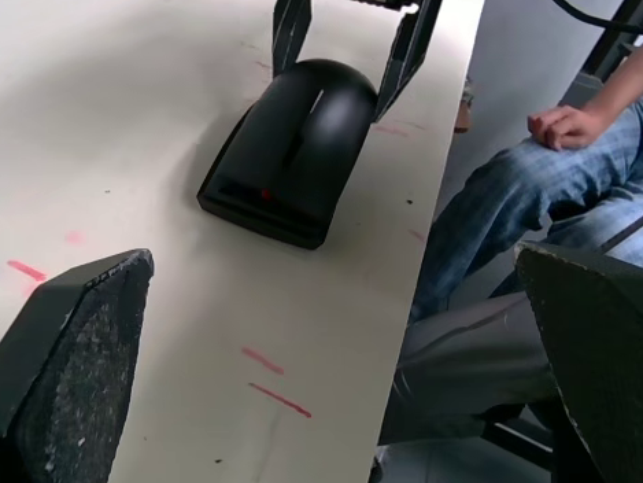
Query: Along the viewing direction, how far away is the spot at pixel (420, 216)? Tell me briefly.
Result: Depth: 27.3 cm.
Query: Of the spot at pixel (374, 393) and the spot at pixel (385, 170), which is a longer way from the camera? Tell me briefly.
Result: I think the spot at pixel (385, 170).
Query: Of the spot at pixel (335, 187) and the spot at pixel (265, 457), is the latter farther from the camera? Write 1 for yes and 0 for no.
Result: 0
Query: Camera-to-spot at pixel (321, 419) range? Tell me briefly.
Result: Depth: 18.0 cm.
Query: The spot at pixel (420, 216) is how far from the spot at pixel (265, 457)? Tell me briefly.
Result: About 14.6 cm, straight-line.
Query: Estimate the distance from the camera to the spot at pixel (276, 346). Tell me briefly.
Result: Close to 19.9 cm.
